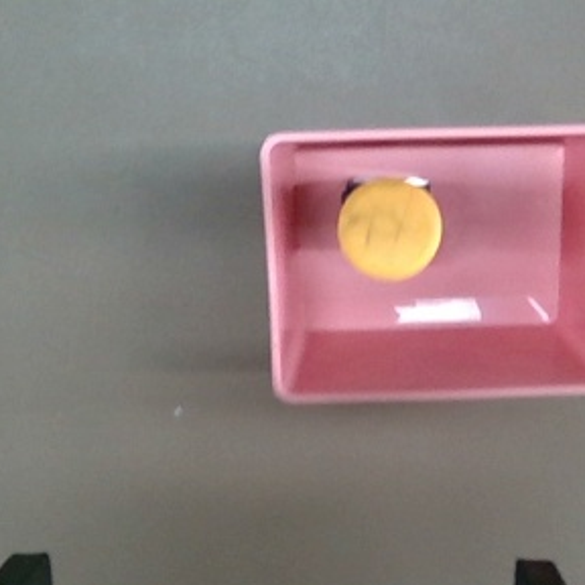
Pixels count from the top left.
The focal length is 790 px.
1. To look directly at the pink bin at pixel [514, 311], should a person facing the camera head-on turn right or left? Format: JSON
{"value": "left"}
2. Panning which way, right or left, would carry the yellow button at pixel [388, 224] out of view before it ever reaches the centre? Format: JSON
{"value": "left"}
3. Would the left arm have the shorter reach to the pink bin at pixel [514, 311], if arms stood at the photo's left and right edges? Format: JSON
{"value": "no"}
